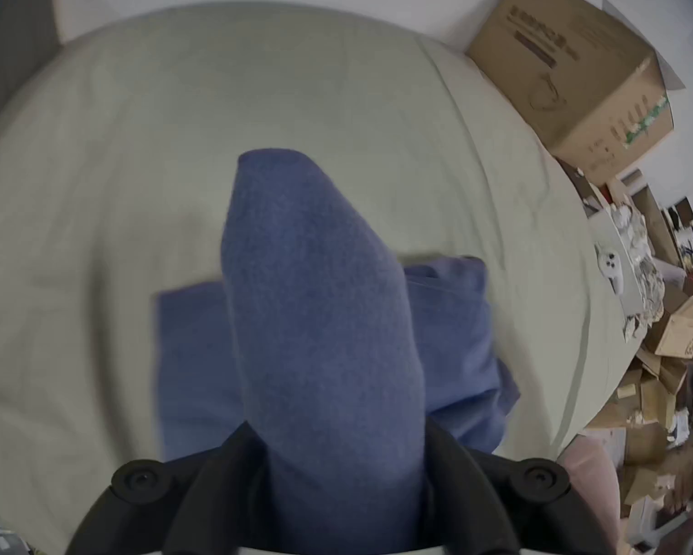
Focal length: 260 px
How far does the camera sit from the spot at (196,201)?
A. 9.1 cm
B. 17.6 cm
B

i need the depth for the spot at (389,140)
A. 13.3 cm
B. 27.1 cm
B

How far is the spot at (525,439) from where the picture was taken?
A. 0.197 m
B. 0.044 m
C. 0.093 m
A

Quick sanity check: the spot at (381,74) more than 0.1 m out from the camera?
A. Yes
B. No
A

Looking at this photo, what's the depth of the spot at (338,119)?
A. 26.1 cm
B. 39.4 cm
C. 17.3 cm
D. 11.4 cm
A

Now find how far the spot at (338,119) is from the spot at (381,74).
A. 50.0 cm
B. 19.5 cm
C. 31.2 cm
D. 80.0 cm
B

